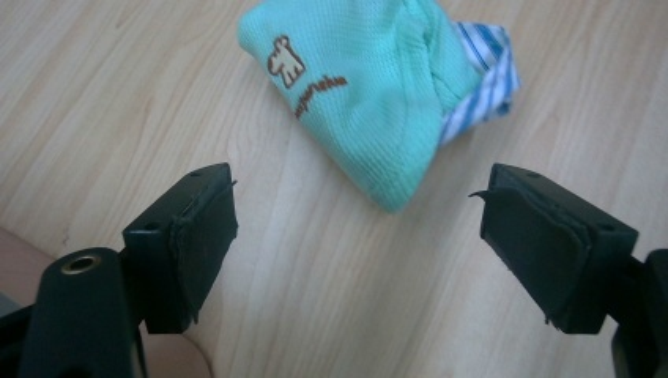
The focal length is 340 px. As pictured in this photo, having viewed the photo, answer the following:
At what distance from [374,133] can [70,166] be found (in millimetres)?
209

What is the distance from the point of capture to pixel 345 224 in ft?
0.609

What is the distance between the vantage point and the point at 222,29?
234 millimetres

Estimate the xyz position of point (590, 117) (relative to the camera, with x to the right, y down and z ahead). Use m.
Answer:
(0.135, -0.038, 0.179)

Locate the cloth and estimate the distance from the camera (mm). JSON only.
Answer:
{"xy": [371, 95], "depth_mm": 154}

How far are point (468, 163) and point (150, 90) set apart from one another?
210 millimetres

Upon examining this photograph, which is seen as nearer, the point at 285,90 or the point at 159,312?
the point at 159,312

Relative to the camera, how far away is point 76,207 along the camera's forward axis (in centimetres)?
21.7

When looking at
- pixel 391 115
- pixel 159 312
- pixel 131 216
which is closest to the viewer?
pixel 159 312

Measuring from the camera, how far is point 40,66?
0.253m

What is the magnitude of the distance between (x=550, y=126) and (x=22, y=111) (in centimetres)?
34.6

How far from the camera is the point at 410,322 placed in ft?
0.550

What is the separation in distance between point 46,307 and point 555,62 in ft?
0.773

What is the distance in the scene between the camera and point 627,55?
0.184 metres

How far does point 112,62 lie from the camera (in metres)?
0.243

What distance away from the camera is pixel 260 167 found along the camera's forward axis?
0.203 meters

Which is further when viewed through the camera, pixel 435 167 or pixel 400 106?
pixel 435 167

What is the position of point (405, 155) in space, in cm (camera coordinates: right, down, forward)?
(3.0, -1.4, 14.3)
